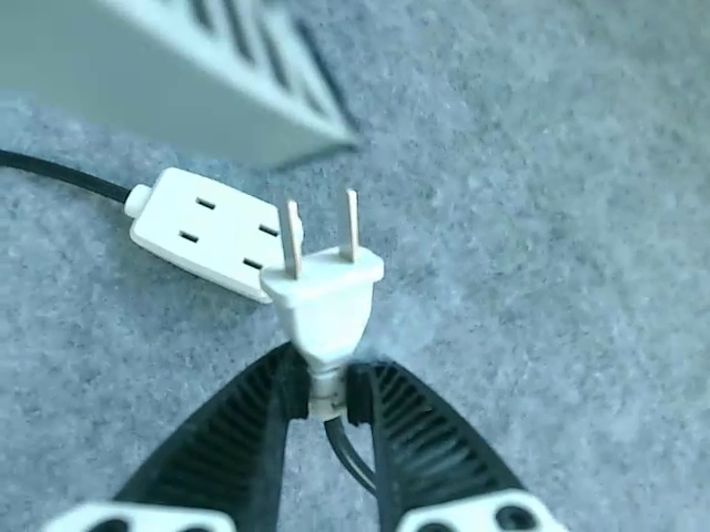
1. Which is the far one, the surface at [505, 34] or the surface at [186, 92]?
The surface at [505, 34]
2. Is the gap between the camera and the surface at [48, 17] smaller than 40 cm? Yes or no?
Yes
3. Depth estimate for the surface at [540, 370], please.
18.6 cm
